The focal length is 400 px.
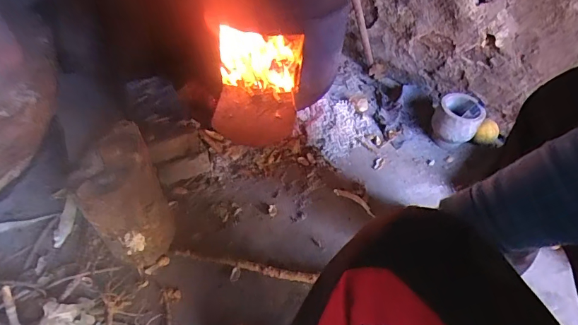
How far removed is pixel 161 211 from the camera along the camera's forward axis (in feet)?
2.261

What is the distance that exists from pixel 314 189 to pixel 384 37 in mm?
490

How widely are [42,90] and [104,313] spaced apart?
0.365m

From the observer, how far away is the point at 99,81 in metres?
0.799

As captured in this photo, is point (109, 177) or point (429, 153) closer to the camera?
point (109, 177)

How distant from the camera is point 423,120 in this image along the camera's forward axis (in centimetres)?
106.5

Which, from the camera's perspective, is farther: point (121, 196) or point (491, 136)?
point (491, 136)

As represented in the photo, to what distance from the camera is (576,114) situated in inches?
19.07

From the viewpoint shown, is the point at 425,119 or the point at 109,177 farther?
the point at 425,119

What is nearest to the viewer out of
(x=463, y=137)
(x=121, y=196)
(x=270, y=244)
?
(x=121, y=196)

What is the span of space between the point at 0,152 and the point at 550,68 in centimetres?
103.2

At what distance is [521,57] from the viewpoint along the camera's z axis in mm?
907

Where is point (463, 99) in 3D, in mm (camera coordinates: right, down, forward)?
(420, -150, 970)

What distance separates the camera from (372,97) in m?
1.117

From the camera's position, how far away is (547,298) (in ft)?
2.539

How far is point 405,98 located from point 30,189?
2.969ft

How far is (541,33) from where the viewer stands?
2.808 ft

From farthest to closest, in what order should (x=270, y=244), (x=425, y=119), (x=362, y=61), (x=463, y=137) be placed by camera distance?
(x=362, y=61)
(x=425, y=119)
(x=463, y=137)
(x=270, y=244)

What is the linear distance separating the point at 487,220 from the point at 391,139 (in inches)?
25.67

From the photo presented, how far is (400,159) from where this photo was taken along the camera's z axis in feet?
3.224

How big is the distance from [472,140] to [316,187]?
43.5 cm

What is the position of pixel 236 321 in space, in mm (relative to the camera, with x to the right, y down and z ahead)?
(-90, 273, 691)

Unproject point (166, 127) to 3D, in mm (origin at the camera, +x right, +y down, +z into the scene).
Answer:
(-235, -67, 775)
